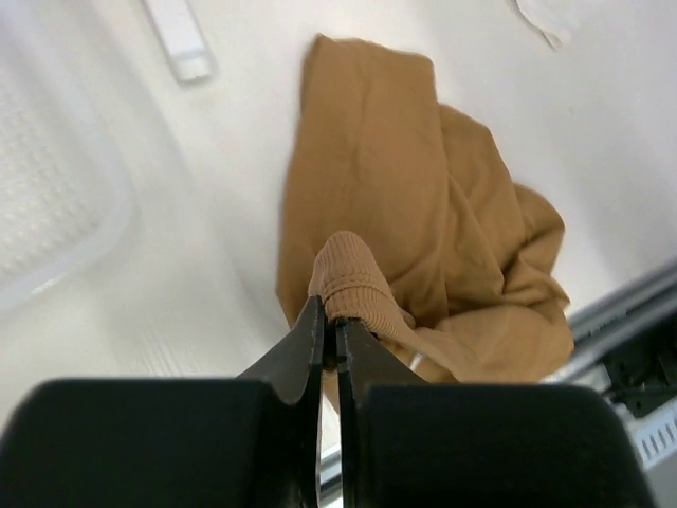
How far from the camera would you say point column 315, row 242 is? It's 13 in away.
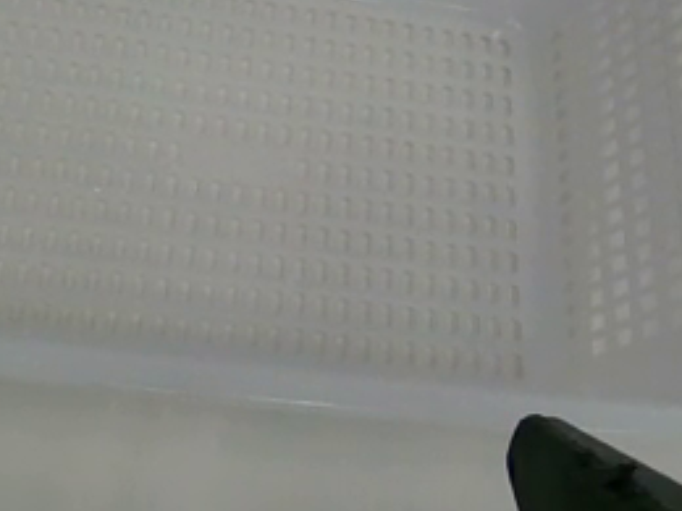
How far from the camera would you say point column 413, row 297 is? It's 17 in away.
